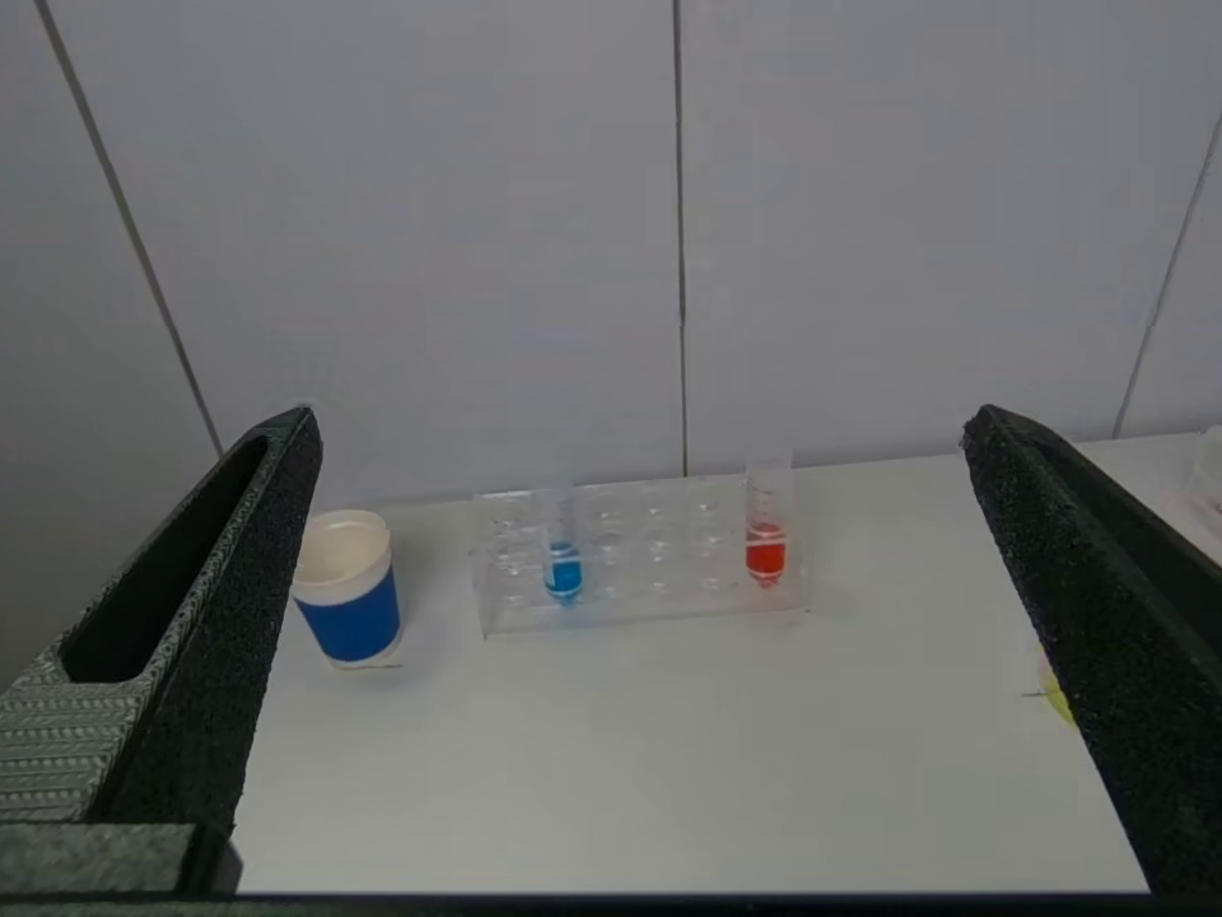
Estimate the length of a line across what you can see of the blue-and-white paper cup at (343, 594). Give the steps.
Physical span ≈ 10.9 cm
Edge pixels: (333, 512), (353, 666)
Span in pixels = sqrt((353 - 333)^2 + (666 - 512)^2) = 155 px
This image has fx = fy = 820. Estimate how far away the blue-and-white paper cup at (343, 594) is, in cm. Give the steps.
Distance = focal length * physical span / span in pixels = 820 * 10.9 / 155 = 57.7 cm
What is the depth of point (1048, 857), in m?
0.427
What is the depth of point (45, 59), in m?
0.530
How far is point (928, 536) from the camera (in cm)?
63.5
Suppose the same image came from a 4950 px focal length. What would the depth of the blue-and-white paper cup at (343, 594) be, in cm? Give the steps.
Distance = focal length * physical span / span in pixels = 4950 * 10.9 / 155 = 348.1 cm
